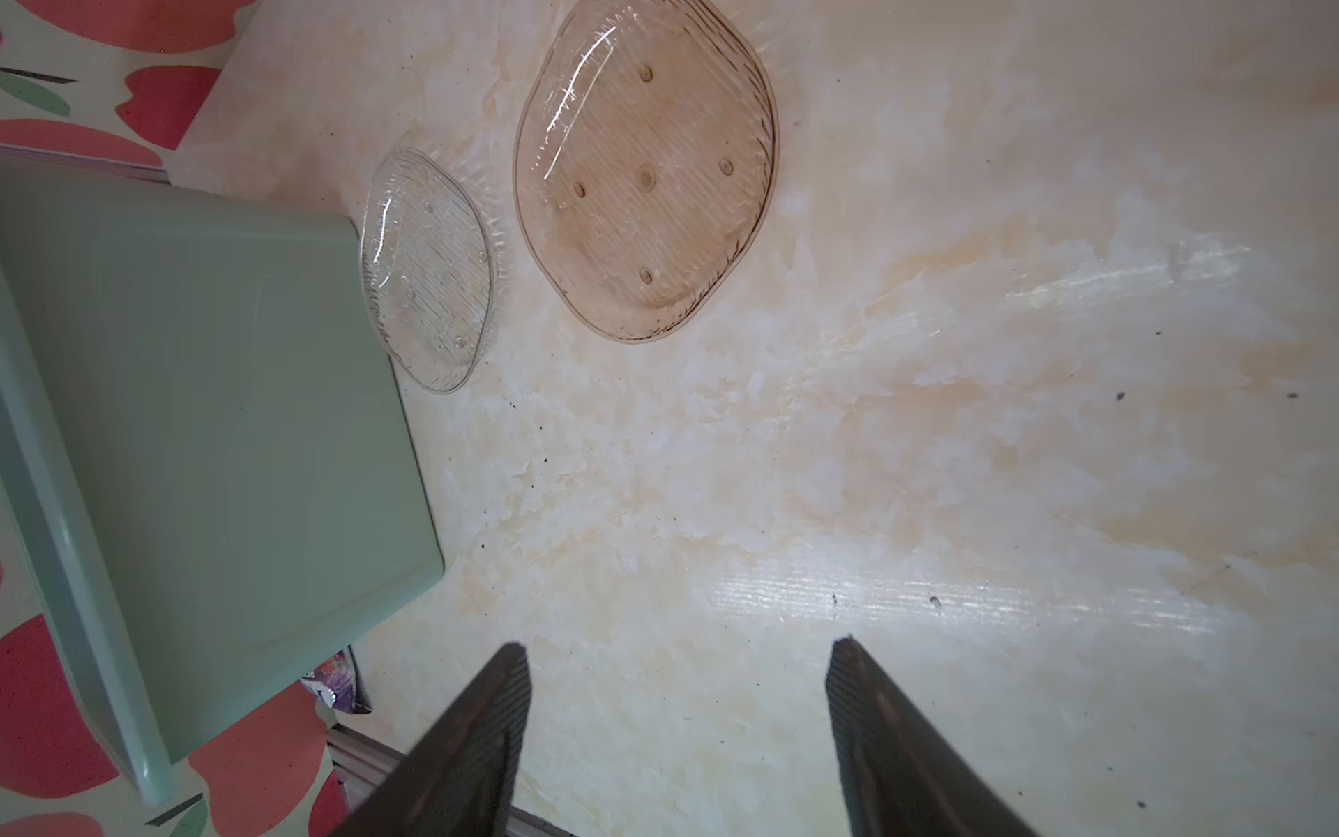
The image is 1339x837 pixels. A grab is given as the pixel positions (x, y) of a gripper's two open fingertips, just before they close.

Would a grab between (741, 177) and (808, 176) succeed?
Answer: Yes

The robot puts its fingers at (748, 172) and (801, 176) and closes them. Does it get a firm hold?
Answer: Yes

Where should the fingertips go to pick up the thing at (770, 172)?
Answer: [[729, 186], [815, 192]]

